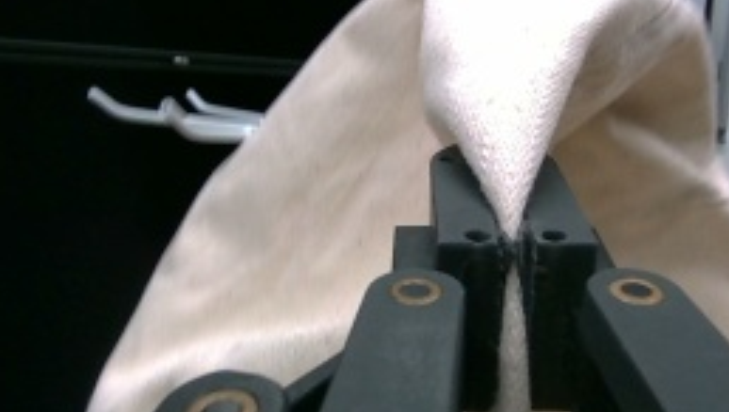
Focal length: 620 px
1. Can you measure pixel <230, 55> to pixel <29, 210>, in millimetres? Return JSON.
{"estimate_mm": 472}
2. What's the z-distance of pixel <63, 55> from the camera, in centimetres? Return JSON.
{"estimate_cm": 114.7}
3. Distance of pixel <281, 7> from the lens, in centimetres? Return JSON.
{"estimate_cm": 133.7}
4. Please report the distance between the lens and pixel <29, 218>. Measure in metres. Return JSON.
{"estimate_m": 1.194}
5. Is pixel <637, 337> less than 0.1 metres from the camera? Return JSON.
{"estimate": true}
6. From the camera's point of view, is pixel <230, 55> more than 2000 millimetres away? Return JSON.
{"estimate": false}
